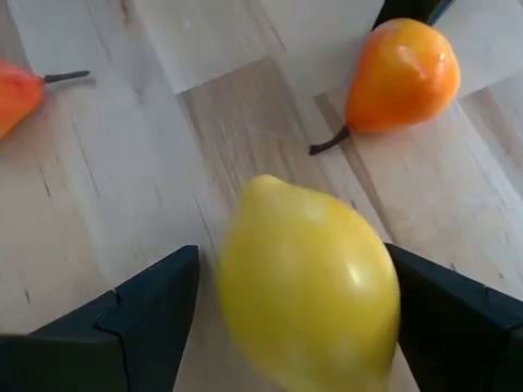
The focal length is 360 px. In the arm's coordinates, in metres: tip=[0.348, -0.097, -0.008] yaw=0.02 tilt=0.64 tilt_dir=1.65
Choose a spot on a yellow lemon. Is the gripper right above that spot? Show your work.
Yellow lemon: pixel (307, 277)
Spot straight below the gripper: (294, 257)
Error right in the picture ≈ 0.002 m
Error up in the picture ≈ -0.008 m
Picture right, in the arm's axes = (cos(yaw), sin(yaw)) = (cos(0.02), sin(0.02)) = (1.000, 0.020)
Picture up, in the arm's axes = (-sin(yaw), cos(yaw)) = (-0.020, 1.000)
Move = error right · picture right + error up · picture up = 0.002 · (1.000, 0.020) + (-0.008) · (-0.020, 1.000) = (0.002, -0.008) m
New position = tip + move = (0.348, -0.097) + (0.002, -0.008) = (0.350, -0.105) m
Length of the move = √(0.002² + (-0.008)²) = 0.008 m
Lined up (within 0.02 m)? 0.008 < 0.02, so yes
